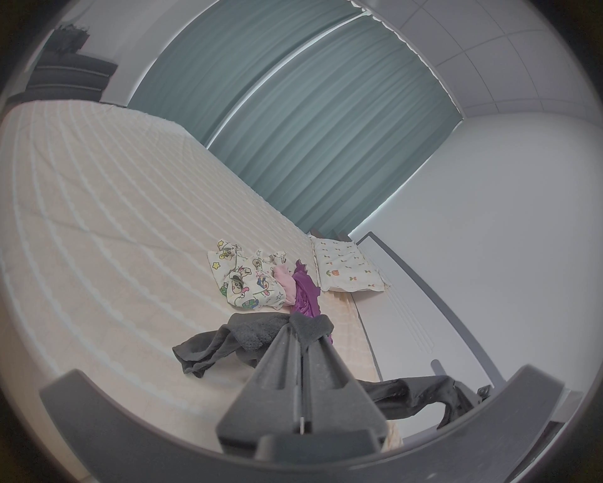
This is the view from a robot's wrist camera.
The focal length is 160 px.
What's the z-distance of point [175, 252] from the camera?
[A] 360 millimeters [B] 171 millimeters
A
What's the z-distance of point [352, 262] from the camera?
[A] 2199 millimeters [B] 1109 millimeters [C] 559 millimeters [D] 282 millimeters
B
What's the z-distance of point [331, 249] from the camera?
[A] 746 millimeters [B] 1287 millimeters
B
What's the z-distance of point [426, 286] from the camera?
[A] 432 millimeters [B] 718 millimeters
B
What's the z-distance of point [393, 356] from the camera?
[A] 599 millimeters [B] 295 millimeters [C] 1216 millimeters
A
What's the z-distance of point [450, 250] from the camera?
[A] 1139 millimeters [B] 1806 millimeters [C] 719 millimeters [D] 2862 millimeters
C
